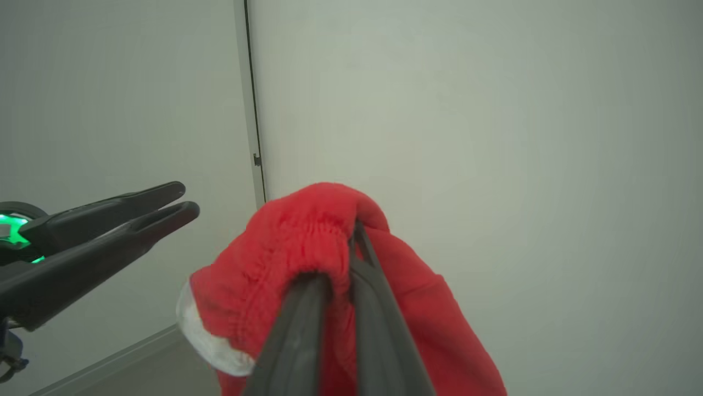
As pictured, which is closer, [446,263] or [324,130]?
[446,263]

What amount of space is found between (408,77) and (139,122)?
569 mm

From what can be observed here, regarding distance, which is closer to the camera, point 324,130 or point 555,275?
point 555,275

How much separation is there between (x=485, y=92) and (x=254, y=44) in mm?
629

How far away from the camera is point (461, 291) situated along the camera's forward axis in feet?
1.637

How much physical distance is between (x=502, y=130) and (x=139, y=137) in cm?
71.0

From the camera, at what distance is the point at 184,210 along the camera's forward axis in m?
0.186

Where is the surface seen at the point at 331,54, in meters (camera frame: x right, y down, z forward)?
(-0.044, -0.346, 0.556)

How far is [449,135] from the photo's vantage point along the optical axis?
43.9cm

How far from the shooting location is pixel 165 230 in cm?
16.7

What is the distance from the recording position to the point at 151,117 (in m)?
0.581

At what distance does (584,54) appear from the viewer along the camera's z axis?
0.303 meters

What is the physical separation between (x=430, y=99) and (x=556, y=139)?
194 millimetres

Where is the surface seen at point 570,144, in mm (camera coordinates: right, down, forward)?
(281, -96, 336)

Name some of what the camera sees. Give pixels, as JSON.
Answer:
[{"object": "clothing", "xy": [297, 258]}]

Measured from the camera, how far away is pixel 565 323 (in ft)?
1.291

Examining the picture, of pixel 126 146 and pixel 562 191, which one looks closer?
pixel 562 191

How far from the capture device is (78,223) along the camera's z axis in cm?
14.8
